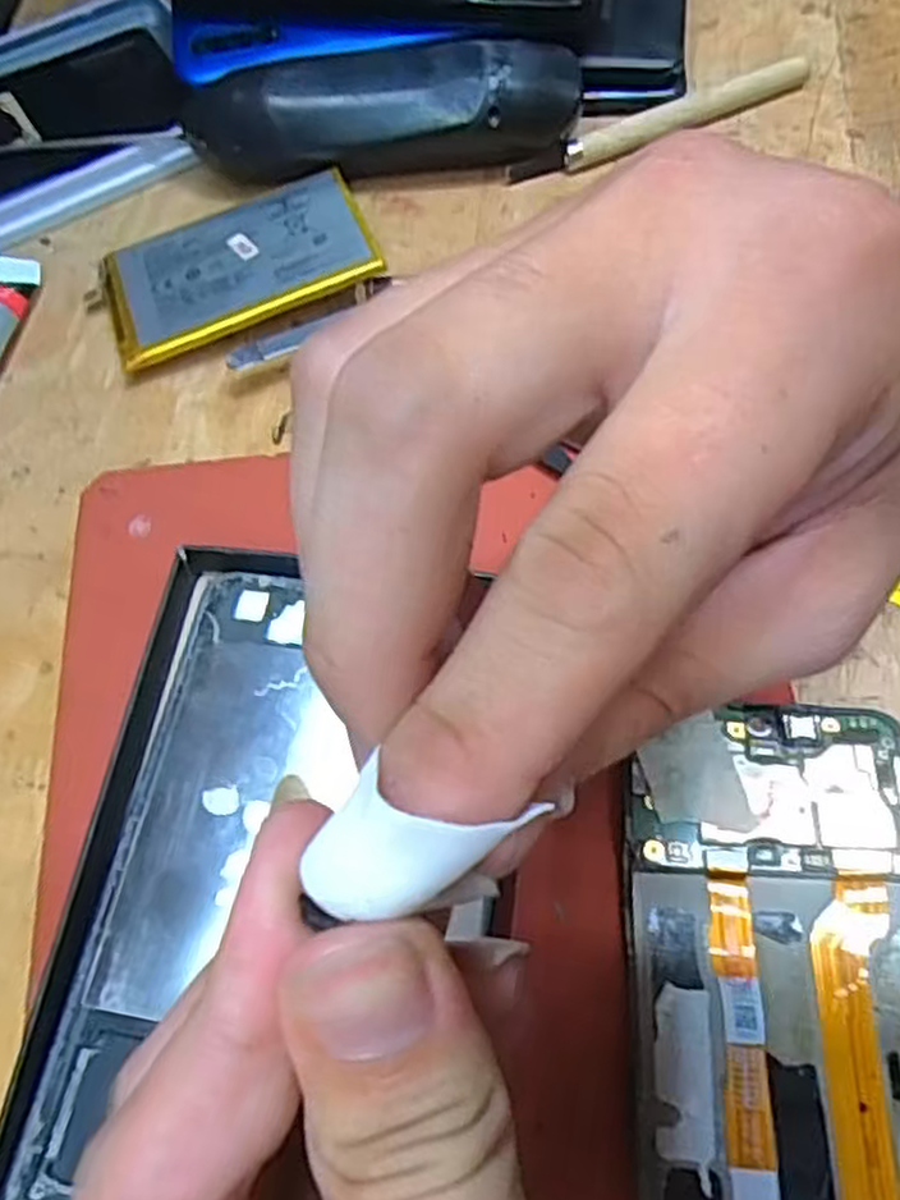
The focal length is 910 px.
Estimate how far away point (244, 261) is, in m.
0.32
